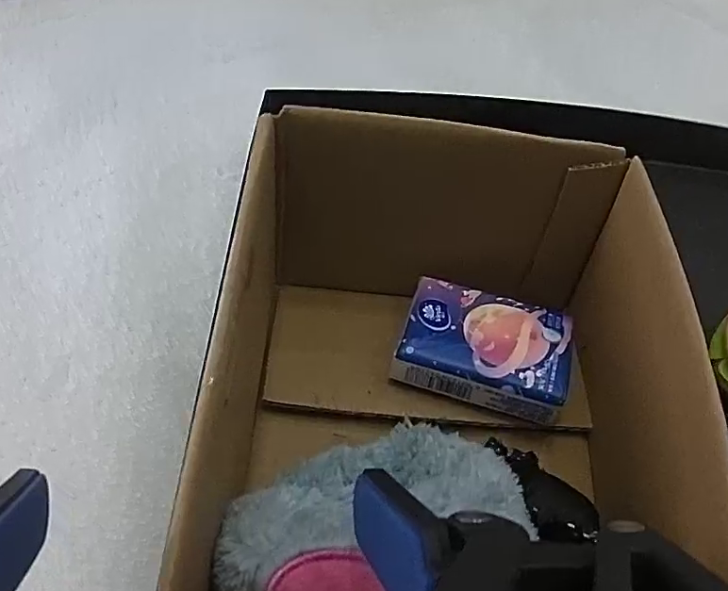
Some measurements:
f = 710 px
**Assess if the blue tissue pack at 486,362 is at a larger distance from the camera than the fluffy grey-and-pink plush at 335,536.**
yes

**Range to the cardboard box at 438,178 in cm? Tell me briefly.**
28.2cm from the camera.

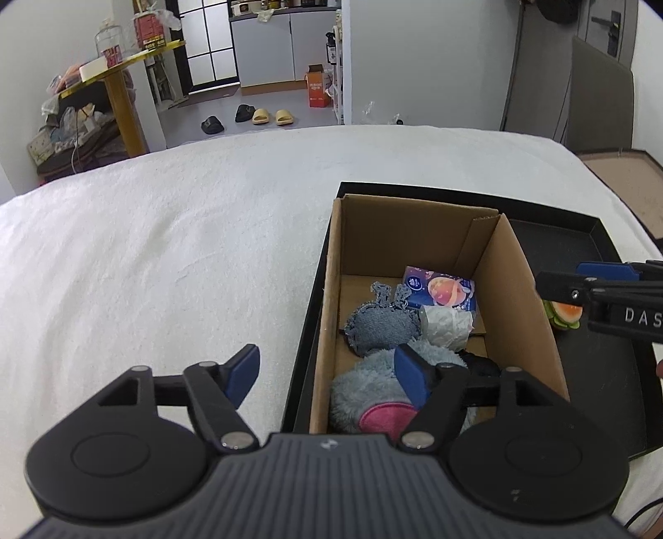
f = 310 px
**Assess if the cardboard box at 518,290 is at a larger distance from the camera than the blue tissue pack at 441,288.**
no

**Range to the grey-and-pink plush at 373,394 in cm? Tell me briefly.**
16.1cm from the camera.

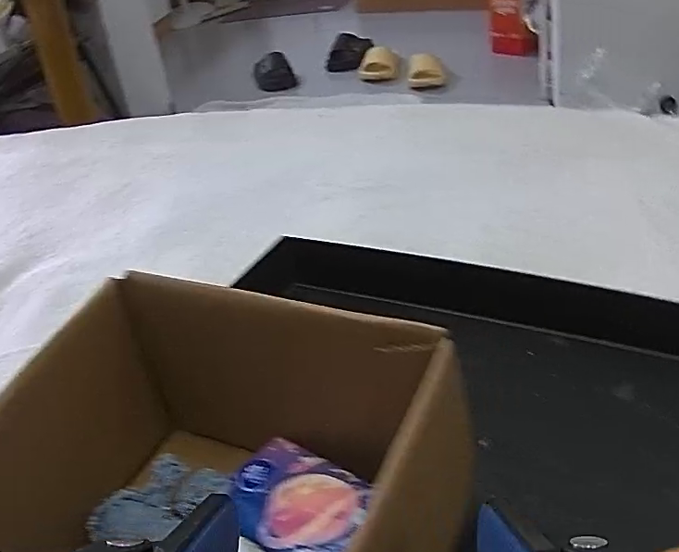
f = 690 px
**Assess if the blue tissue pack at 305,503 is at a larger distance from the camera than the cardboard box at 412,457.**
yes

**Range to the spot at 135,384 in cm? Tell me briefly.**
31.2cm from the camera.

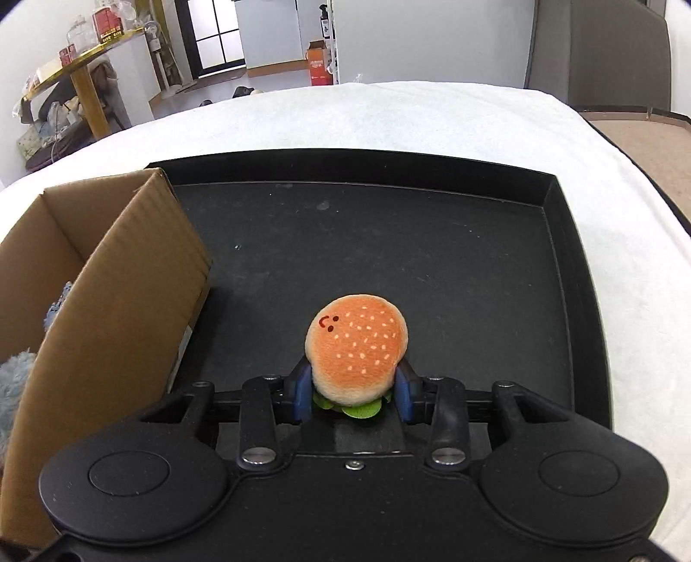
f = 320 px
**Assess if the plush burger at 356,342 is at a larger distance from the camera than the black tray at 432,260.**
no

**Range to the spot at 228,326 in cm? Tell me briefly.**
19.1cm from the camera.

